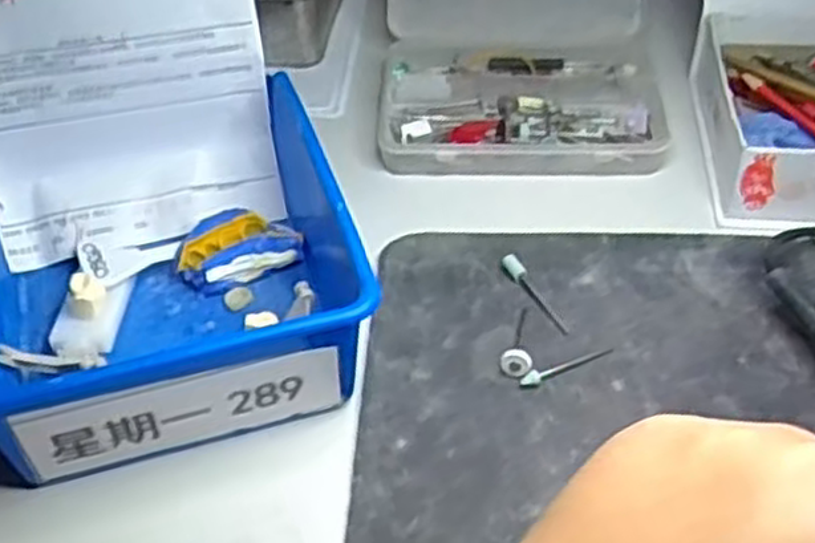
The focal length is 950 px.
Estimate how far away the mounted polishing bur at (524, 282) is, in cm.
41.8
